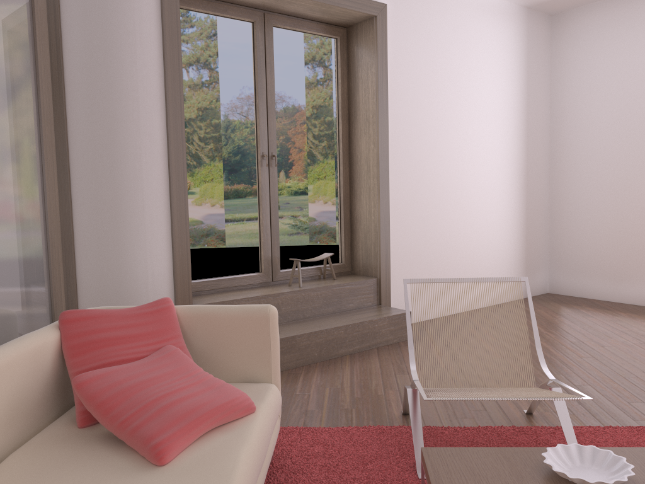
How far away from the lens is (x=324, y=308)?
4658 millimetres

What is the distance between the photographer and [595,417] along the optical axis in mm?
3025

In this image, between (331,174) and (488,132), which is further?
(488,132)

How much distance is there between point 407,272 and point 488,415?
2255 mm

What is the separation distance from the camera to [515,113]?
6130 millimetres

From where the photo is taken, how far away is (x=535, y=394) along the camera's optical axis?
243 centimetres

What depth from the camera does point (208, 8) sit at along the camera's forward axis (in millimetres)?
4268

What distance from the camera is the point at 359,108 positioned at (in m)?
5.07

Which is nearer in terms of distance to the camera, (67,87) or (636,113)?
(67,87)

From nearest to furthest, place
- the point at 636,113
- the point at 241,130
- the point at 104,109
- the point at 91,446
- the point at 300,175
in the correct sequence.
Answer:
the point at 91,446 → the point at 104,109 → the point at 241,130 → the point at 300,175 → the point at 636,113

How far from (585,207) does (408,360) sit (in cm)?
340

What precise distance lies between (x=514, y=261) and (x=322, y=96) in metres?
2.92

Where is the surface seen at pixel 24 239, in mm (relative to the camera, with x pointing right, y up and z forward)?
(-1265, 12, 2375)

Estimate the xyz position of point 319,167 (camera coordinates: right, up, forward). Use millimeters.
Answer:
(-31, 670, 5010)

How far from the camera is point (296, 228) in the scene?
4899 mm

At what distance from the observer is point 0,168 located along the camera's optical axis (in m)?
2.22

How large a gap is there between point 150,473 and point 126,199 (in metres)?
2.41

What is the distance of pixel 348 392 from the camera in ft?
11.5

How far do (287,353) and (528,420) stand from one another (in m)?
1.67

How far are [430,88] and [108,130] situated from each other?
301 centimetres

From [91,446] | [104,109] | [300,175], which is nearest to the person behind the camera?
[91,446]

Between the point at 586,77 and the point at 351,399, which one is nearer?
the point at 351,399

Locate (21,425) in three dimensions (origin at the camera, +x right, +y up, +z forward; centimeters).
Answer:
(-102, -62, 189)
